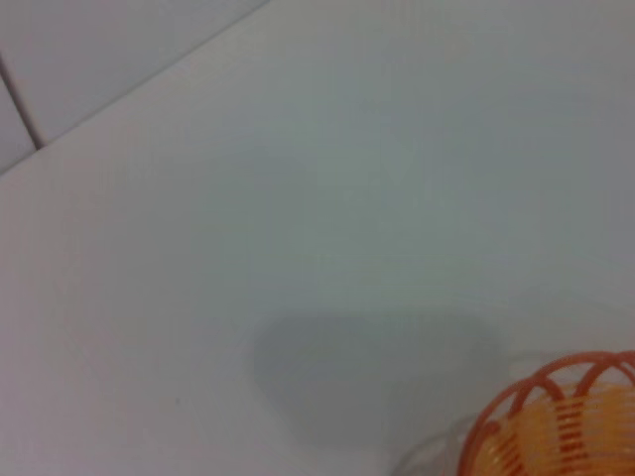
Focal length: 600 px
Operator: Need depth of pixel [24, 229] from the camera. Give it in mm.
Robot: around 316 millimetres
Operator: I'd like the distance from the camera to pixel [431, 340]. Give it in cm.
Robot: around 27.0 centimetres
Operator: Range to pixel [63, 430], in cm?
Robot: around 25.2 centimetres
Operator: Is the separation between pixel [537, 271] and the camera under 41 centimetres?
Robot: yes
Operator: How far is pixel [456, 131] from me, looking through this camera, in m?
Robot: around 0.352 metres
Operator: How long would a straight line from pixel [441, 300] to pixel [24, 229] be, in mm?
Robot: around 214 millimetres
